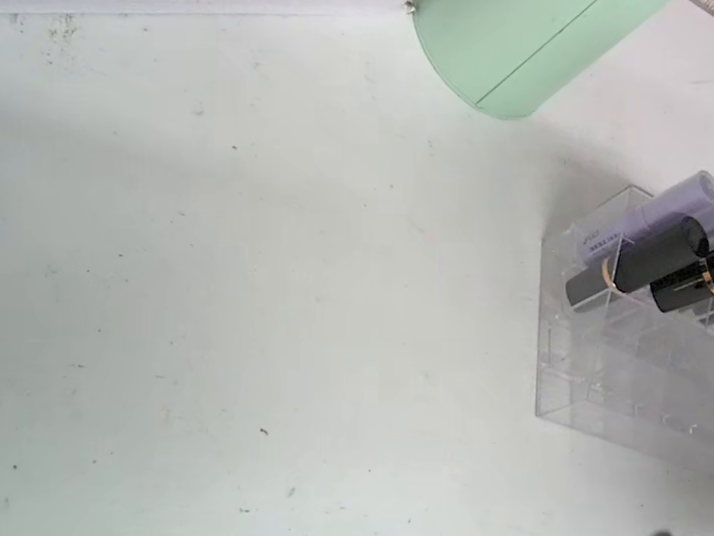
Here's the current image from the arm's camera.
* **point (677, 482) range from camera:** 14.6 inches
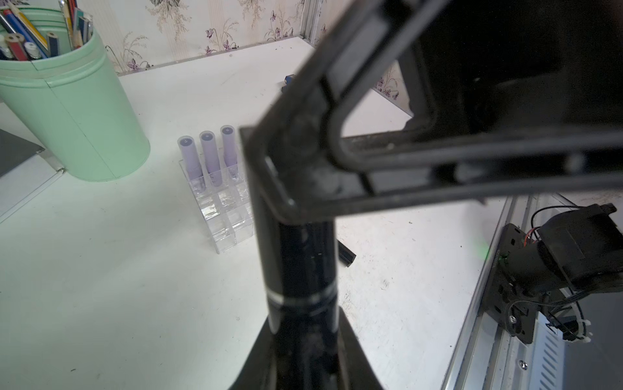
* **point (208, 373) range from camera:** 8.8 inches
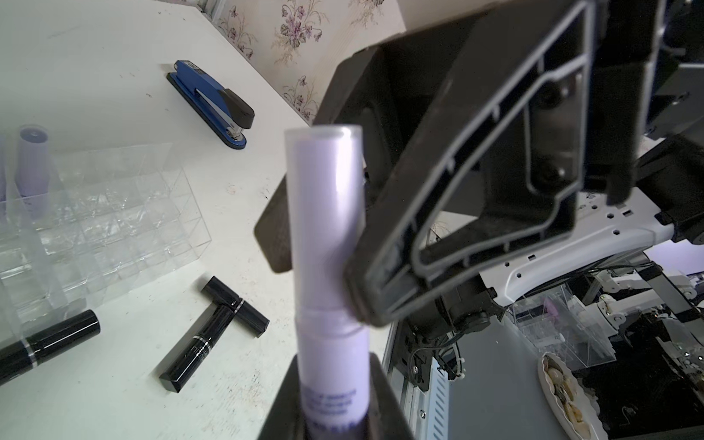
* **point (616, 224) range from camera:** 13.4 inches
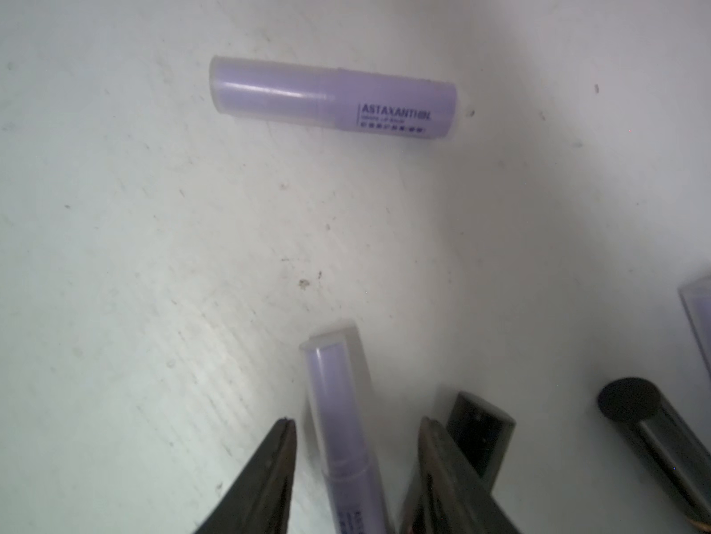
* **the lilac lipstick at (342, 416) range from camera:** 3.9 inches
